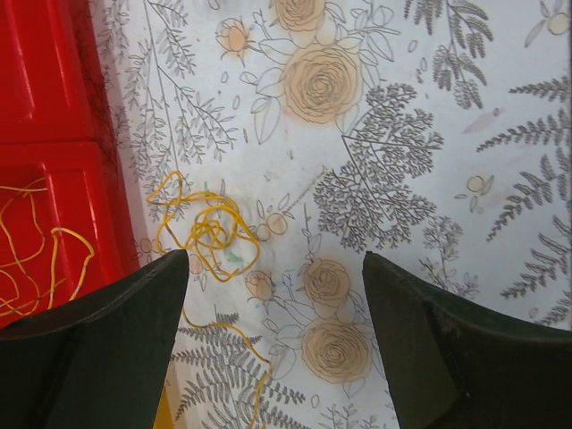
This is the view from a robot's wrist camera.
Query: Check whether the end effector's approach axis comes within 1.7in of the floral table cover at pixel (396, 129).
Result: Nope
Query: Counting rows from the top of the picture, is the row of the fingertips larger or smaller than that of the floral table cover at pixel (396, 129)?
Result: Larger
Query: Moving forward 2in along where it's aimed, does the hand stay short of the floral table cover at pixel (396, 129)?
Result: Yep
